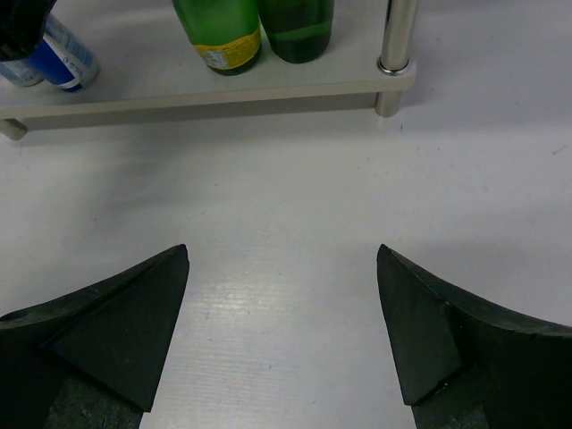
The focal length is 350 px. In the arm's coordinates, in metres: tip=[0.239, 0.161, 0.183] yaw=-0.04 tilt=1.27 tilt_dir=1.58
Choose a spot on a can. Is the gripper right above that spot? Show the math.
Can: at (63, 58)
Spot straight below the gripper: (321, 309)
Offset right in the image ≈ -0.228 m
Offset up in the image ≈ 0.220 m
Image right, in the arm's axes = (cos(yaw), sin(yaw)) = (cos(-0.04), sin(-0.04)) = (0.999, -0.040)
Image up, in the arm's axes = (-sin(yaw), cos(yaw)) = (0.040, 0.999)
Move = offset right * image right + offset up * image up = -0.228 * (0.999, -0.040) + 0.220 * (0.040, 0.999) = (-0.219, 0.229) m
Goal = tip + move = (0.239, 0.161) + (-0.219, 0.229) = (0.020, 0.390) m
Distance to move = sqrt((-0.219)^2 + 0.229^2) = 0.317 m
Lined up (within 0.02 m)? 0.317 >= 0.02, so no
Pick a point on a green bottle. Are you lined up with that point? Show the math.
Green bottle: at (221, 27)
Spot straight below the gripper: (321, 309)
Offset right in the image ≈ -0.066 m
Offset up in the image ≈ 0.214 m
Image right, in the arm's axes = (cos(yaw), sin(yaw)) = (cos(-0.04), sin(-0.04)) = (0.999, -0.040)
Image up, in the arm's axes = (-sin(yaw), cos(yaw)) = (0.040, 0.999)
Move = offset right * image right + offset up * image up = -0.066 * (0.999, -0.040) + 0.214 * (0.040, 0.999) = (-0.057, 0.216) m
Goal = tip + move = (0.239, 0.161) + (-0.057, 0.216) = (0.182, 0.377) m
Distance to move = sqrt((-0.057)^2 + 0.216^2) = 0.223 m
Lined up (within 0.02 m)? 0.223 >= 0.02, so no
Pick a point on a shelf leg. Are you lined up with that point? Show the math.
Shelf leg: at (12, 129)
Spot straight below the gripper: (321, 309)
Offset right in the image ≈ -0.367 m
Offset up in the image ≈ 0.215 m
Image right, in the arm's axes = (cos(yaw), sin(yaw)) = (cos(-0.04), sin(-0.04)) = (0.999, -0.040)
Image up, in the arm's axes = (-sin(yaw), cos(yaw)) = (0.040, 0.999)
Move = offset right * image right + offset up * image up = -0.367 * (0.999, -0.040) + 0.215 * (0.040, 0.999) = (-0.358, 0.229) m
Goal = tip + move = (0.239, 0.161) + (-0.358, 0.229) = (-0.119, 0.390) m
Distance to move = sqrt((-0.358)^2 + 0.229^2) = 0.425 m
Lined up (within 0.02 m)? 0.425 >= 0.02, so no
